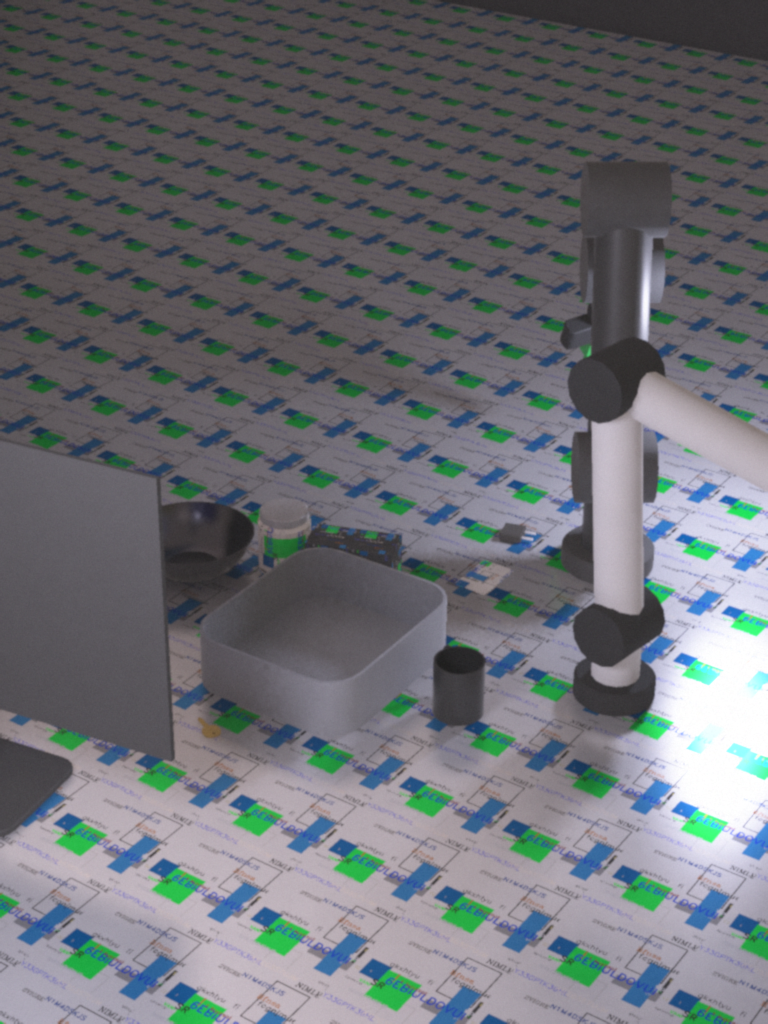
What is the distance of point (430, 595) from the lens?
9.053ft

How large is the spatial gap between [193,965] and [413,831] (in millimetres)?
347

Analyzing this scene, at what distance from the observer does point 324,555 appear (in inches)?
111.68

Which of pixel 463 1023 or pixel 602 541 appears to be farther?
pixel 602 541

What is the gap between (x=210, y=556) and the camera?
9.737 feet

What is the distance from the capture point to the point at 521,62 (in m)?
5.294

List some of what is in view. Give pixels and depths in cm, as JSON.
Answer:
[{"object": "plug", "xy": [514, 533], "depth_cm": 301.9}, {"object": "bin", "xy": [323, 640], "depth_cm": 276.8}]

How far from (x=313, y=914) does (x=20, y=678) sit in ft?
1.484

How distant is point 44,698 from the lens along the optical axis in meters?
2.347

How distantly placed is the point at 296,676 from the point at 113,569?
42.2 centimetres

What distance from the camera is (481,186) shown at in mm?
4430

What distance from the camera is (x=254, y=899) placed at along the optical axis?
7.501ft

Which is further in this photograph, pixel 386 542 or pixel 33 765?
pixel 386 542

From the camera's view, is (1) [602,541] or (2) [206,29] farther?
(2) [206,29]

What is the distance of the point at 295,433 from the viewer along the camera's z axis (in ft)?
10.959

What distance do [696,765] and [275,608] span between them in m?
0.658

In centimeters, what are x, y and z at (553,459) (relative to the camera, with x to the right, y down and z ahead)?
(28.3, -8.8, 326.5)

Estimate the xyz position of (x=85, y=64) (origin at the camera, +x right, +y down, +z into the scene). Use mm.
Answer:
(-801, -1200, 5240)
